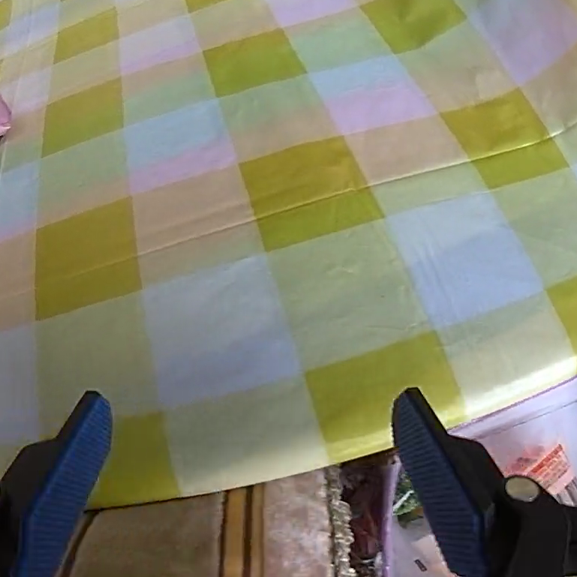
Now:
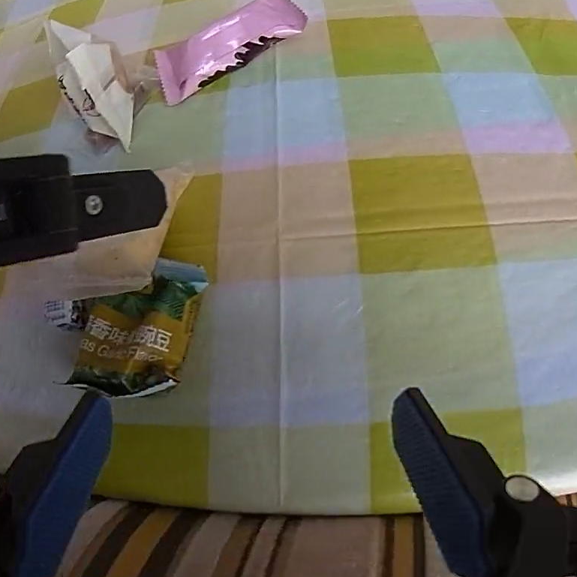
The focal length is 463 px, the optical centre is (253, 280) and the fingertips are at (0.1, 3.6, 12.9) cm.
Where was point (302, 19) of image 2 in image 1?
[9, 115]
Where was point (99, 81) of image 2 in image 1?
out of view
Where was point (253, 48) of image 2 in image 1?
out of view
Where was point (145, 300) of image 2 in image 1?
out of view
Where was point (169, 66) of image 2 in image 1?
out of view
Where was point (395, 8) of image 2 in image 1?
[105, 75]
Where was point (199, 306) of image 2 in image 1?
out of view
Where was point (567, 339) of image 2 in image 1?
[209, 342]
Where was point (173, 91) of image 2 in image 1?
out of view
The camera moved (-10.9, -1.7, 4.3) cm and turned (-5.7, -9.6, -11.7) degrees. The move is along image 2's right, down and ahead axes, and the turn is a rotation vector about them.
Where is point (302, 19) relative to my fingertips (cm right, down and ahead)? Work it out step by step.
In image 1: (9, 115)
Lens distortion: too large to triangulate
Estimated depth ≈ 21.1 cm
Right of the camera ≈ 2.5 cm
Down from the camera ≈ -13.5 cm
Offset = (right, down, depth) − fingertips = (2.5, -13.5, 21.1) − (0.1, 3.6, 12.9) = (2.4, -17.1, 8.2) cm
Between the fingers? no
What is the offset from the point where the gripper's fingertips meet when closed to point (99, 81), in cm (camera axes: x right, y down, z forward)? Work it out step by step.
In image 1: out of view, so can't triangulate
Estimated depth ≈ 19.5 cm
Right of the camera ≈ -7.2 cm
Down from the camera ≈ -9.4 cm
Offset = (right, down, depth) − fingertips = (-7.2, -9.4, 19.5) − (0.1, 3.6, 12.9) = (-7.3, -13.0, 6.6) cm
Between the fingers? no
